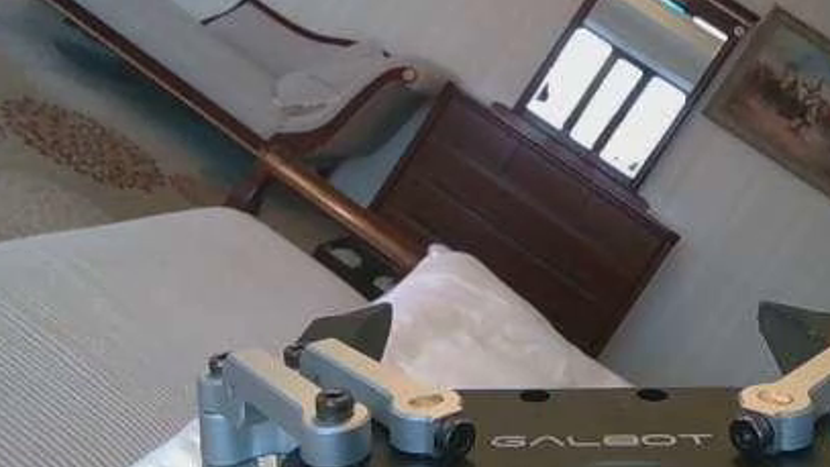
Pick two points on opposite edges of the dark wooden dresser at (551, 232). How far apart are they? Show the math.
Real size ≈ 112.4 cm
Edge pixels: (414, 142), (639, 290)
Size in the image = √((639 - 414)² + (290 - 142)²) = 269 px
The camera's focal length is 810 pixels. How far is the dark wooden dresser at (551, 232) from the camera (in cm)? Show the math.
Depth = focal length · real size / size in the image = 810 · 112.4 / 269 = 338.5 cm
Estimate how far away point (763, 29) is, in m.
3.73
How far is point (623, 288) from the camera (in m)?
3.32
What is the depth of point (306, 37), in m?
3.86
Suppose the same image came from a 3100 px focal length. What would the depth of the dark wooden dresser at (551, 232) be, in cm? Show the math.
Depth = focal length · real size / size in the image = 3100 · 112.4 / 269 = 1295.3 cm
